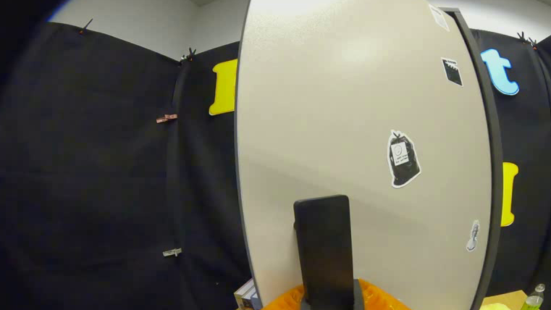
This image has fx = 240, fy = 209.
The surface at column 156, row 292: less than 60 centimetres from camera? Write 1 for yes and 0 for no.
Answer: 0
